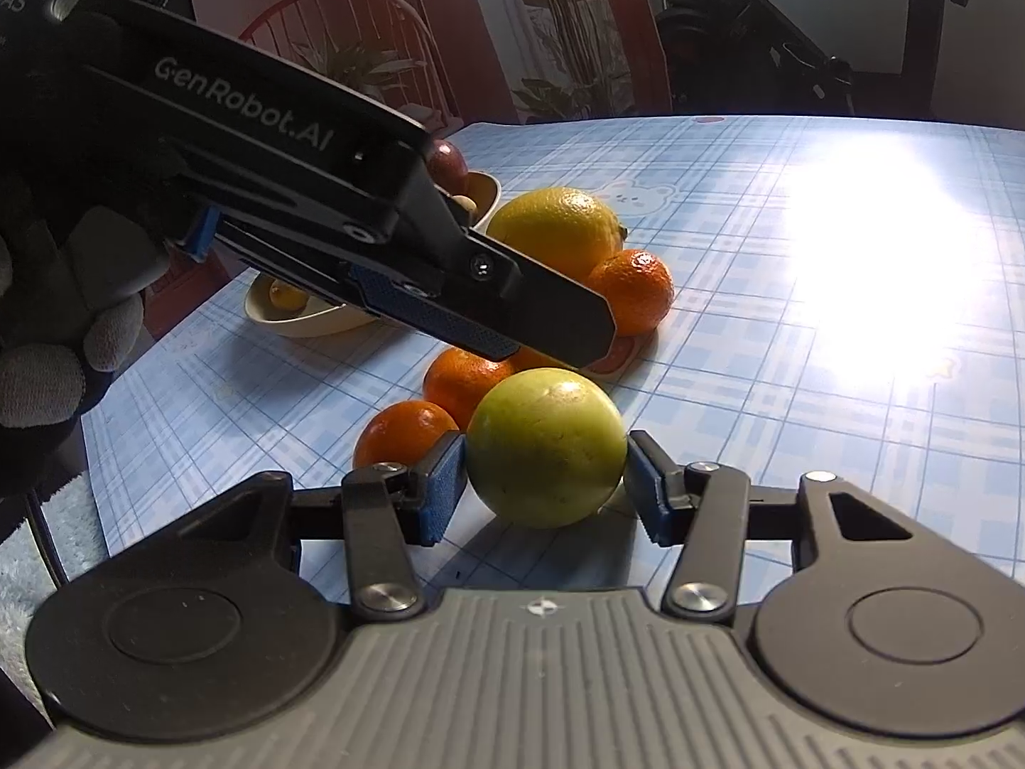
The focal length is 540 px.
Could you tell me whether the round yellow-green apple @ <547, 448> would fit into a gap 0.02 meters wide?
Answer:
nope
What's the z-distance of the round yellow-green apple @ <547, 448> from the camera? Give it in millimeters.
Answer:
around 121 millimeters
